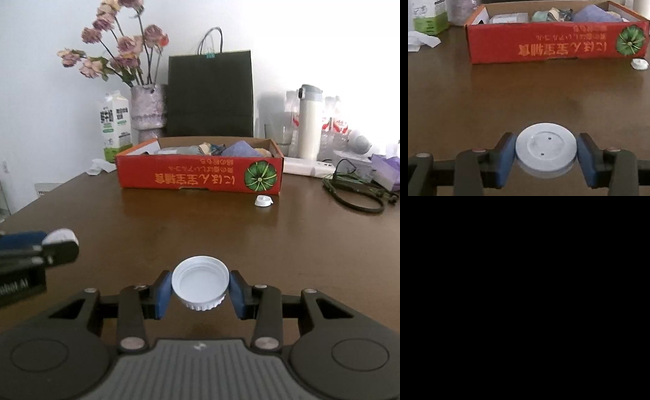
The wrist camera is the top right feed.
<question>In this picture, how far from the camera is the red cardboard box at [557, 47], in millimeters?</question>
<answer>about 430 mm</answer>
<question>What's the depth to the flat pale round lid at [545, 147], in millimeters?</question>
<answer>about 131 mm</answer>
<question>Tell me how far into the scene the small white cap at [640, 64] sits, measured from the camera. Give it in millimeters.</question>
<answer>about 404 mm</answer>
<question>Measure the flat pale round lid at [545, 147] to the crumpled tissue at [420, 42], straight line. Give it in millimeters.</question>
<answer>about 512 mm</answer>
